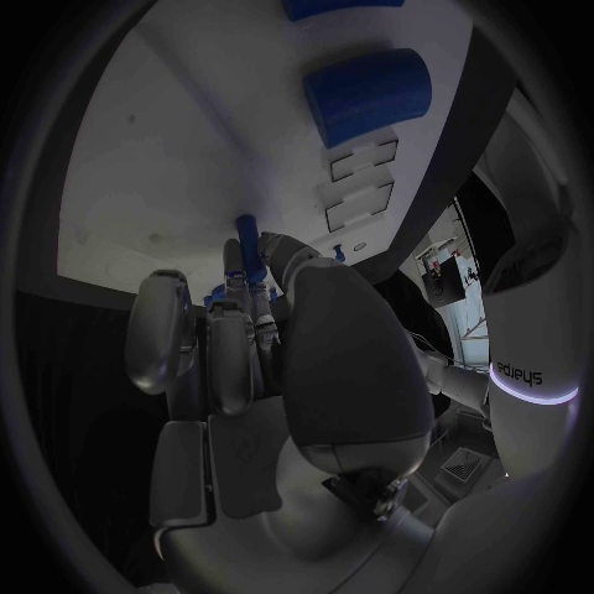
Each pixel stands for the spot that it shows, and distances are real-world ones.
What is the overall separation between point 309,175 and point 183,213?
0.320 ft

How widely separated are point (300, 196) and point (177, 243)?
11.0 centimetres

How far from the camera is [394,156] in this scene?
9.8 cm

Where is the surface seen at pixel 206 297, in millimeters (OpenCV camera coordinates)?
(-146, 1, 258)

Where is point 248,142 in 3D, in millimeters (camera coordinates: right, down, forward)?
(-27, -74, 82)

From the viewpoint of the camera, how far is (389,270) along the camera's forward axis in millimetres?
559

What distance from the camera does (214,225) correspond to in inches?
4.66

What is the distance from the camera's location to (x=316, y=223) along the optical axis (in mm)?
181

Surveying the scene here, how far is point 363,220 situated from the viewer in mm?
194

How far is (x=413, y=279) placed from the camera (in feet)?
4.482

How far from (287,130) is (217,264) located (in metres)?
0.134

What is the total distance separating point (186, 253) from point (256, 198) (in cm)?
7.9

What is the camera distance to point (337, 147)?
0.095 m

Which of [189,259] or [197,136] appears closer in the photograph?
[197,136]

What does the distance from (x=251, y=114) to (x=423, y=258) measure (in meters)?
2.050

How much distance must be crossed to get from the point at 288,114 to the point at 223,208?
67mm

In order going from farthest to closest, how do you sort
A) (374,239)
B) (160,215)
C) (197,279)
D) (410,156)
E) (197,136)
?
(374,239), (197,279), (410,156), (160,215), (197,136)

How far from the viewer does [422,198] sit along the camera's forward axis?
0.597 feet

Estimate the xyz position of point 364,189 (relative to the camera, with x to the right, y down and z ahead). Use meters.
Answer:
(0.062, -0.073, 0.124)

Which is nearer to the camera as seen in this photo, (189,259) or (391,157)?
(391,157)

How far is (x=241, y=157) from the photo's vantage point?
83mm

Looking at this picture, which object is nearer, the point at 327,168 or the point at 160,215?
the point at 160,215

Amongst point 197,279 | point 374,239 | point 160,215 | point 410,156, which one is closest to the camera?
point 160,215
